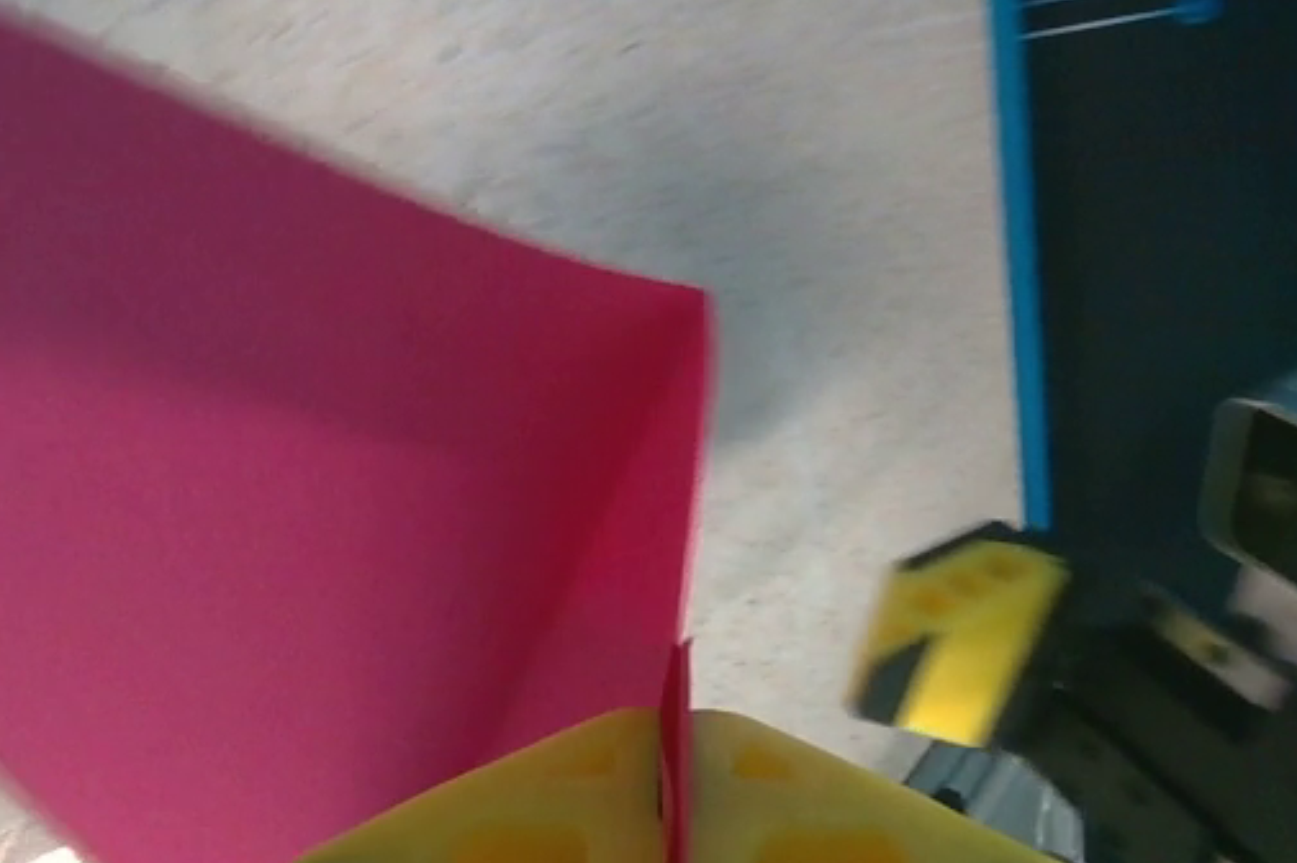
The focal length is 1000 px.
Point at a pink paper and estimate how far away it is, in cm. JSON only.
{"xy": [283, 481], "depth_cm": 20.8}
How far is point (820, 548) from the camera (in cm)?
42.3
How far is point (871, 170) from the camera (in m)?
0.445
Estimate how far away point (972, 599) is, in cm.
24.5
